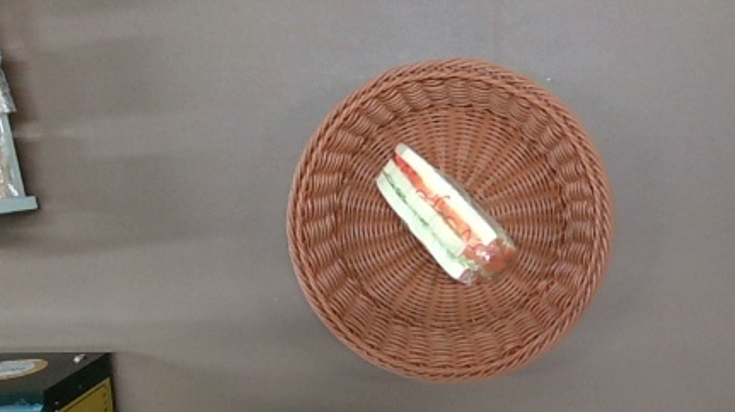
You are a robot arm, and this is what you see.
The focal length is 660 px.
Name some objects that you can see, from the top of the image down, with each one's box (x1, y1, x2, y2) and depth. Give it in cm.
- brown wicker basket: [288, 60, 612, 381], 60.0 cm
- wrapped sandwich: [377, 145, 517, 284], 54.7 cm

